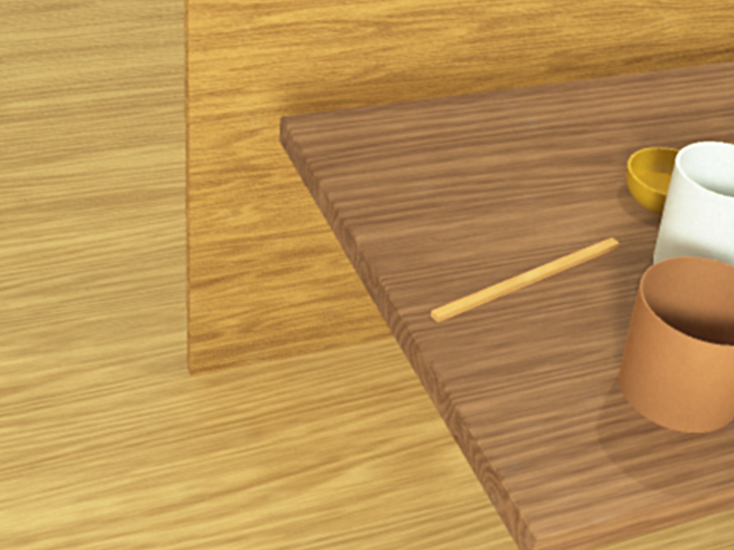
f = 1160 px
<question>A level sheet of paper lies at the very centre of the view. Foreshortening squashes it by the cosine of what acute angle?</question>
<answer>52°</answer>
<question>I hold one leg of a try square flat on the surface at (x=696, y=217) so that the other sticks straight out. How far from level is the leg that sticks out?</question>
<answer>3°</answer>
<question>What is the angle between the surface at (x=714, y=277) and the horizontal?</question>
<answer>88°</answer>
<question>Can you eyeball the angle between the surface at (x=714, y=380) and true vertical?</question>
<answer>3°</answer>
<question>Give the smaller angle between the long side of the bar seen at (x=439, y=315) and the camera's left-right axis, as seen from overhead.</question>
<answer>35°</answer>
